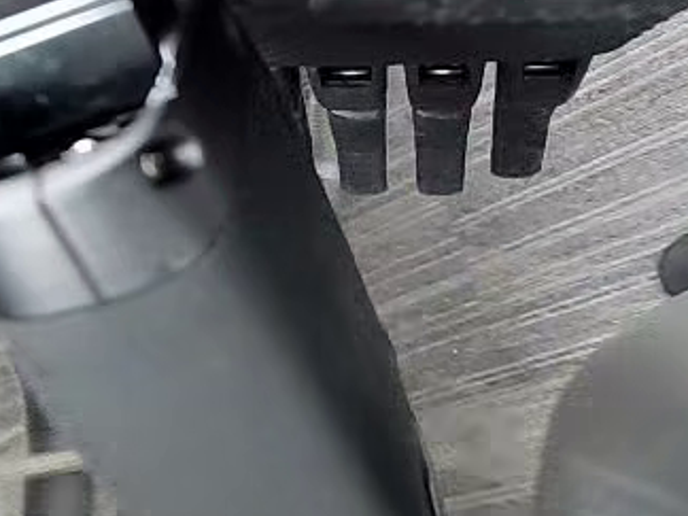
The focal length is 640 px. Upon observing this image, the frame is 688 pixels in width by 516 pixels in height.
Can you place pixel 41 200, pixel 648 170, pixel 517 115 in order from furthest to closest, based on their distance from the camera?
pixel 648 170 → pixel 517 115 → pixel 41 200

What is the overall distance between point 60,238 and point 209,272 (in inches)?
0.42

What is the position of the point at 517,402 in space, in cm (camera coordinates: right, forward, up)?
(17.2, 62.4, -14.4)

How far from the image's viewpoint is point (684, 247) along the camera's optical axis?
53.6 centimetres

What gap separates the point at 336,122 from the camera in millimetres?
145

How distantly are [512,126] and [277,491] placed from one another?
0.111 metres

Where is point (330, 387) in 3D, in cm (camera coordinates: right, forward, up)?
(-0.1, 6.3, -1.3)

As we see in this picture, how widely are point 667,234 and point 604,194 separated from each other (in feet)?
0.218

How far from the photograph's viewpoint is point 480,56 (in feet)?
0.333

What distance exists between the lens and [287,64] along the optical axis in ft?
0.325

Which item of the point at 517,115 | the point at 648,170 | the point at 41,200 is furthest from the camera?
the point at 648,170

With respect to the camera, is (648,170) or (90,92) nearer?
(90,92)

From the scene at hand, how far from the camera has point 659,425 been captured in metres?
0.154

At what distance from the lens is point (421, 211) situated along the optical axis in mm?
672

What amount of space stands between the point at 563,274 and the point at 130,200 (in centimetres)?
59.2

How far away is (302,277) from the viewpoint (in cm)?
6.0

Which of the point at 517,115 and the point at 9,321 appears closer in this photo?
the point at 9,321

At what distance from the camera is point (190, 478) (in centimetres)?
6.3

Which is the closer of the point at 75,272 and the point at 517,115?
the point at 75,272

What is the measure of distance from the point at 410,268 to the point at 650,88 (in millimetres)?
293

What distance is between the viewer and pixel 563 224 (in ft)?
1.943

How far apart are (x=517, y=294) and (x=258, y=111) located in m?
0.590

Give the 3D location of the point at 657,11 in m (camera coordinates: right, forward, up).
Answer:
(0.034, 0.065, 0.026)
